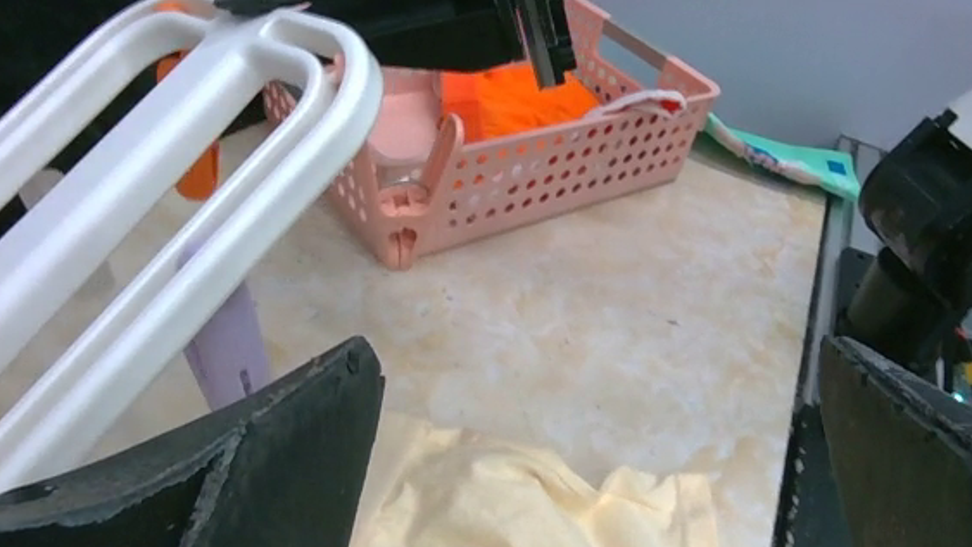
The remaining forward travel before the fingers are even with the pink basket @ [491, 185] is 259 mm.
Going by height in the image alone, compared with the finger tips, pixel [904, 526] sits lower.
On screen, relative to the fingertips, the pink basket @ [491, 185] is higher.
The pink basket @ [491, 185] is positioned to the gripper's left.
